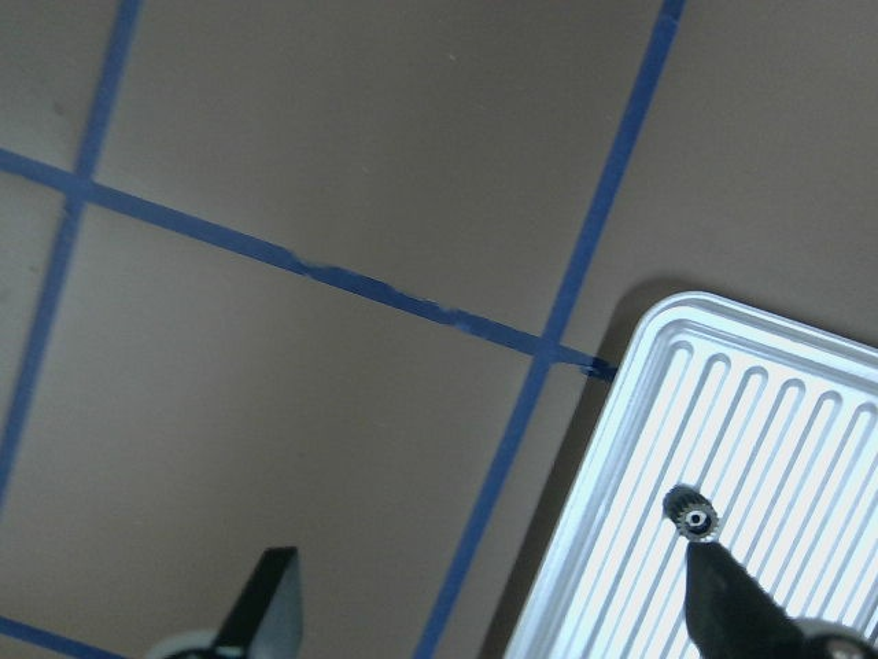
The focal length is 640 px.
1. Could you work out how far sideways the hand needs to shift to line up with the ribbed metal tray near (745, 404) in centimetres? No need to be exact. Just the number. Positive means right.
14
2. How far ahead, along the approach direction, is the ribbed metal tray from the gripper fingers in centimetres? No need to be exact. Just the number.
16
